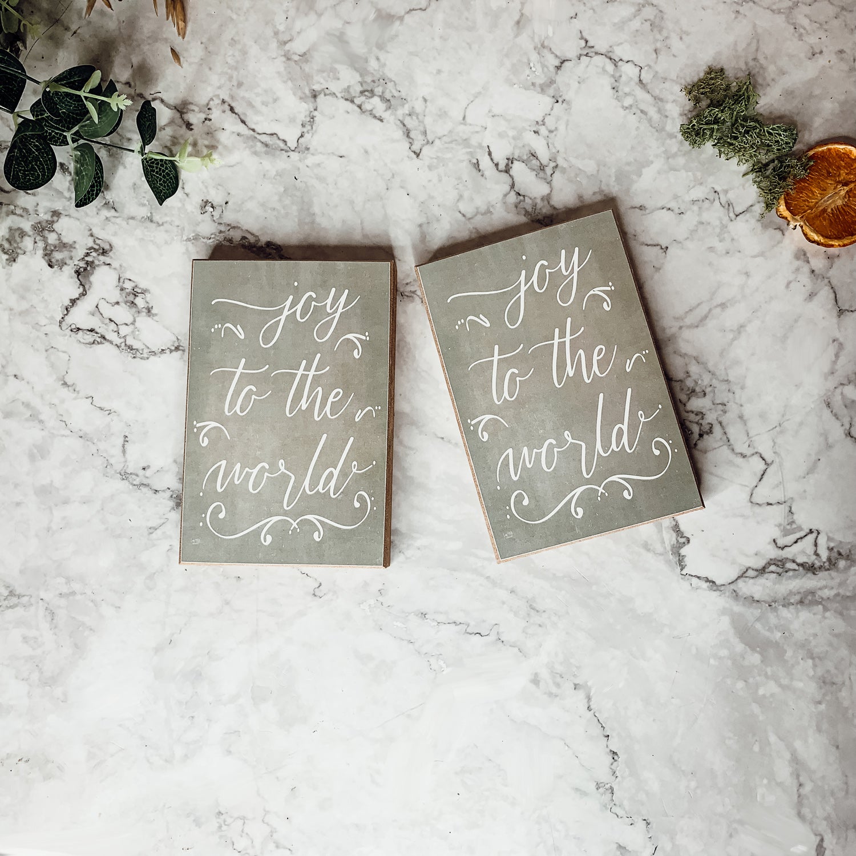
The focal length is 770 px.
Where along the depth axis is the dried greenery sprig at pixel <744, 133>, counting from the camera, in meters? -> 0.387m
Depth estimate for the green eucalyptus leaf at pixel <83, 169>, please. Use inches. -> 15.2in
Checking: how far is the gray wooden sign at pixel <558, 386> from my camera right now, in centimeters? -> 39.1cm
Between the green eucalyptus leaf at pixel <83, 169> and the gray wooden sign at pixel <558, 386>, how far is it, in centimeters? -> 26.3cm
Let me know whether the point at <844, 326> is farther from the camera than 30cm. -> yep
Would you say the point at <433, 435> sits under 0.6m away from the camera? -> yep
